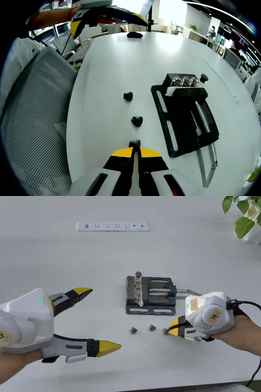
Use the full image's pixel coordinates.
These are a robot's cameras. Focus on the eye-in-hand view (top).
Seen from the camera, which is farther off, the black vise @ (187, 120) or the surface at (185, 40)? the surface at (185, 40)
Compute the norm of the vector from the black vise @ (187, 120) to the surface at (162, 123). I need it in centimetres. 4.5 cm
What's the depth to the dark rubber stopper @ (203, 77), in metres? 0.130 m
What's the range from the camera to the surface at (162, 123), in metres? 0.146 m
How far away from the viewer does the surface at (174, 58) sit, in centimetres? 29.2 cm
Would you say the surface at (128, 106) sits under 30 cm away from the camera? yes
